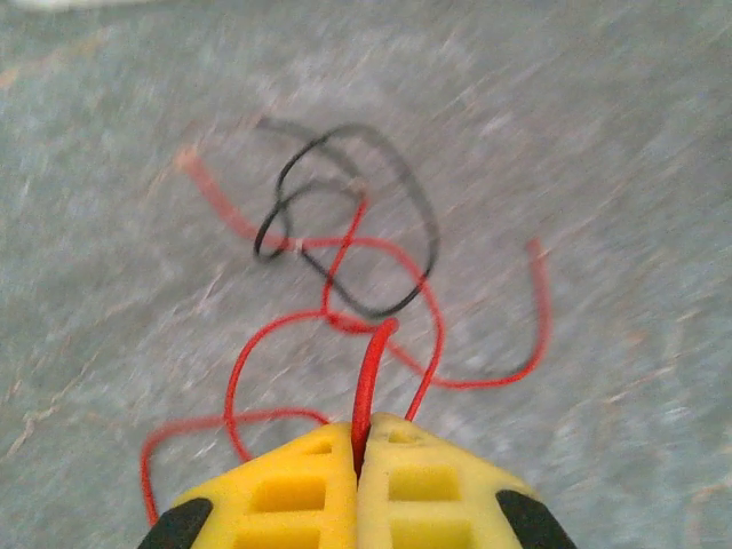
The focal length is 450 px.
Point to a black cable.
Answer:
[430,228]

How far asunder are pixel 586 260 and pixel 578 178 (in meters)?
0.062

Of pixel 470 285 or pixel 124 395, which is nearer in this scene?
pixel 124 395

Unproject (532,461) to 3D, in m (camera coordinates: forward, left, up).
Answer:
(0.232, -0.089, -0.096)

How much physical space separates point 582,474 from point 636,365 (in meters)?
0.075

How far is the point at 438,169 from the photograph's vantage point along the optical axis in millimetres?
290

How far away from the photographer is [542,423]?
0.240m

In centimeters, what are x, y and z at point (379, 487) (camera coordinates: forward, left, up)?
(6.4, -0.3, -3.0)

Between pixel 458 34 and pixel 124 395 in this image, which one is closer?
pixel 124 395

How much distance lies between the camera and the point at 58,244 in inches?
8.97

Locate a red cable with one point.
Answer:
(368,366)

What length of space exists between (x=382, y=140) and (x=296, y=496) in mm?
251

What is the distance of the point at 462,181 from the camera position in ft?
0.950

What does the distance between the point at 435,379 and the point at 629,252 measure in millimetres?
164

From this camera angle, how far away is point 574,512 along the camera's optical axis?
0.226 meters

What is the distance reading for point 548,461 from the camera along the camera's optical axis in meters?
0.233

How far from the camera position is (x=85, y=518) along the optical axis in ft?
0.618

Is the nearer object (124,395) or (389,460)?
(389,460)

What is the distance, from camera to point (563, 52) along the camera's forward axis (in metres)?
0.355
